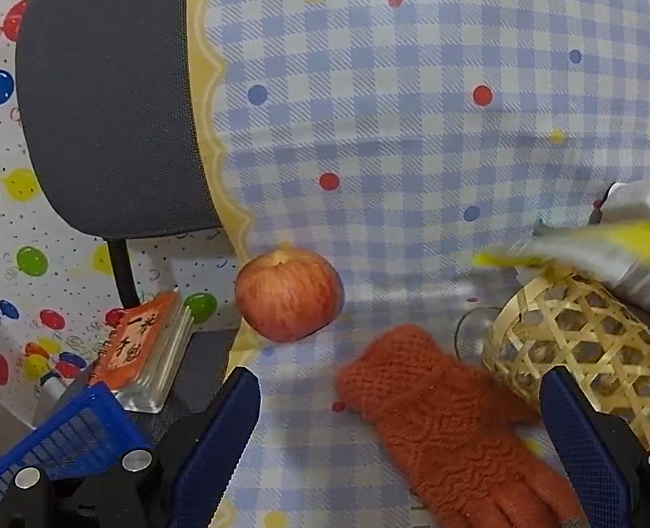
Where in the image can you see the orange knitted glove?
(463, 441)

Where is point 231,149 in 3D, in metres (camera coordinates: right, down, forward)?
(-0.071, -0.083, 0.302)

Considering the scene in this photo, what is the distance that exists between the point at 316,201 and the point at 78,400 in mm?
226

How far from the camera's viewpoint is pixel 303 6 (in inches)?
10.02

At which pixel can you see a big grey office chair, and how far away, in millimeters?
(118, 83), 282 millimeters

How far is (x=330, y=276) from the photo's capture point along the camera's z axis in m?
0.335

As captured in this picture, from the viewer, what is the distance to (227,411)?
95mm

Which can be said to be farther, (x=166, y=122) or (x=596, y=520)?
(x=166, y=122)

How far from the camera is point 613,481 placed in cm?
5.9

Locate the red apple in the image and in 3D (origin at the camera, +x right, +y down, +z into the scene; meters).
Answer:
(288, 300), at (-0.027, 0.027, 0.311)

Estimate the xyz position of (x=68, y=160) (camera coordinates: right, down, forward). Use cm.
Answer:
(-22.3, -8.6, 30.8)

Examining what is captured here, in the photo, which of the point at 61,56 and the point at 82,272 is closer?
the point at 61,56

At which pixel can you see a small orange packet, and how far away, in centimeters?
(139,345), 31.7 centimeters

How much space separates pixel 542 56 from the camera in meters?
0.255

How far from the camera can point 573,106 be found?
0.892 feet

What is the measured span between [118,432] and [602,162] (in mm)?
421

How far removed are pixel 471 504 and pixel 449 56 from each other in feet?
0.913

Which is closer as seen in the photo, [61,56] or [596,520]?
[596,520]

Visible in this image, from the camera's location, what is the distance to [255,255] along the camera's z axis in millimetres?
364

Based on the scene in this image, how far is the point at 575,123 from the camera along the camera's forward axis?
0.278m

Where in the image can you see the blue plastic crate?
[43,462]

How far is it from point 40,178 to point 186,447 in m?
0.350
